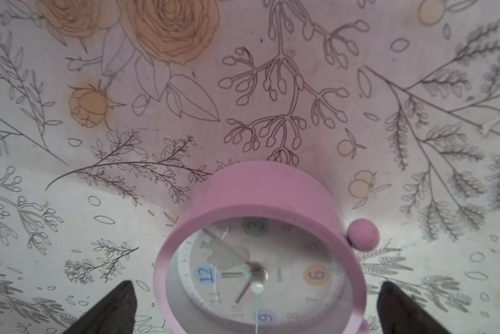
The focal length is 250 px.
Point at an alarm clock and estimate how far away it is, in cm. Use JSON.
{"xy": [259, 282], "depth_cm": 10.6}
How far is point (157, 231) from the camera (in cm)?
13.5
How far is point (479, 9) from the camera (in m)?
0.088
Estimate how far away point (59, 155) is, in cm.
12.4
